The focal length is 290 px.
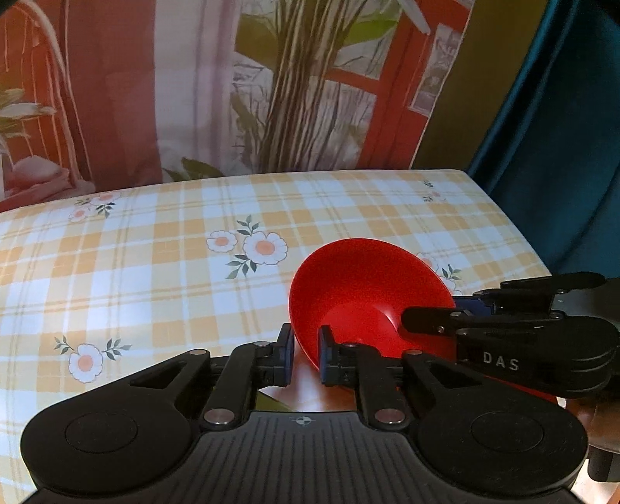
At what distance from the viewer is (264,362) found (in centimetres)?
10.0

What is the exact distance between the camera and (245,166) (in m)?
0.404

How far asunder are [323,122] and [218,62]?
16.4 cm

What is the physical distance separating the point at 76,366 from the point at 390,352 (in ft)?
0.778

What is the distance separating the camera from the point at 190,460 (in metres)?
0.044

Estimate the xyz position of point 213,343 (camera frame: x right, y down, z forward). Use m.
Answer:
(-0.065, 0.058, 0.195)

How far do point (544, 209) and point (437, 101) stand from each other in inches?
9.90

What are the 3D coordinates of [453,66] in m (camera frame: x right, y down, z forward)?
(0.229, -0.299, 0.324)

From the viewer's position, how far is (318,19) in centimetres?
24.7

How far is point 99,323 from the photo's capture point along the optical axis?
0.596ft

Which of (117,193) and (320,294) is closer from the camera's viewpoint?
(320,294)

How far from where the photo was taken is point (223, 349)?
19.5 cm

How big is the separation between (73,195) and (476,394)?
503 millimetres

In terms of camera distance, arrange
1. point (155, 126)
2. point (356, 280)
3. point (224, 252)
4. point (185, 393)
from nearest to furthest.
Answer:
point (185, 393), point (356, 280), point (224, 252), point (155, 126)

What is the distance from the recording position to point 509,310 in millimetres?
168

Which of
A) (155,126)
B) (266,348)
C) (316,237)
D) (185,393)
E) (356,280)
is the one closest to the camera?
(185,393)

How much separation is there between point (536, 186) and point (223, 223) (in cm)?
49.4

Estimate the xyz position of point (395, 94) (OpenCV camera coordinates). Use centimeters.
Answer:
(13.2, -24.1, 35.1)

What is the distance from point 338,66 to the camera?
30.5 centimetres

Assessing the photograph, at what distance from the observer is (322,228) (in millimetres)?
290

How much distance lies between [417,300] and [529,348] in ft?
0.381

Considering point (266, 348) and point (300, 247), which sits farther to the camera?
point (300, 247)

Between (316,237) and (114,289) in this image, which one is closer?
(114,289)
